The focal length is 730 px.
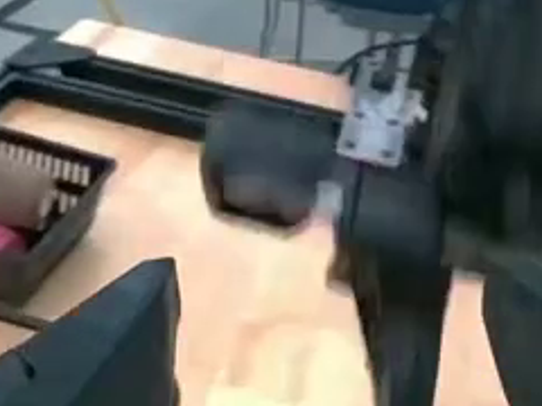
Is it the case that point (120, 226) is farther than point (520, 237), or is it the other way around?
point (120, 226)

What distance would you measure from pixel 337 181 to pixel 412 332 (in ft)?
0.139

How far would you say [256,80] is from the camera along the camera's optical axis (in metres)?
0.681

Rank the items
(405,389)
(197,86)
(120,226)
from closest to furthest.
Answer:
1. (405,389)
2. (120,226)
3. (197,86)

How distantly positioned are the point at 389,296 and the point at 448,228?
0.075 ft

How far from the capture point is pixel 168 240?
1.644ft

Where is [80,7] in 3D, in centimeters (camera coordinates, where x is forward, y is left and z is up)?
(293.4, 78.0, 80.0)

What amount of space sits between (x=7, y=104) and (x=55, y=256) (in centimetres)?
21.6

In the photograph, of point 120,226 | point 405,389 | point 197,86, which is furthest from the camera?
point 197,86

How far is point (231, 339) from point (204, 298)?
0.037 m

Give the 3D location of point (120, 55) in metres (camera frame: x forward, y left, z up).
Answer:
(0.679, 0.141, 0.139)

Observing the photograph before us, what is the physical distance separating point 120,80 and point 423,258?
50.6cm

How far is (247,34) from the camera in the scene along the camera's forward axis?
2753mm

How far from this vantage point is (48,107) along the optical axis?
2.017 ft

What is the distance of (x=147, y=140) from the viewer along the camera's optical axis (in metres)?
0.595

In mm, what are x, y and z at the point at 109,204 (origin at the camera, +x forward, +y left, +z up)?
(525, 116, 0)

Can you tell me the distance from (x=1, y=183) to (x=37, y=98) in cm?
22.0

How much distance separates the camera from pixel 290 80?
27.23 inches

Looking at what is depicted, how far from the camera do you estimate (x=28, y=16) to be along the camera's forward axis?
2.800 meters

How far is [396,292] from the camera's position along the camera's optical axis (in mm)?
188

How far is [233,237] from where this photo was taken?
0.512 m

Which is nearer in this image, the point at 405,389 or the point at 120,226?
the point at 405,389
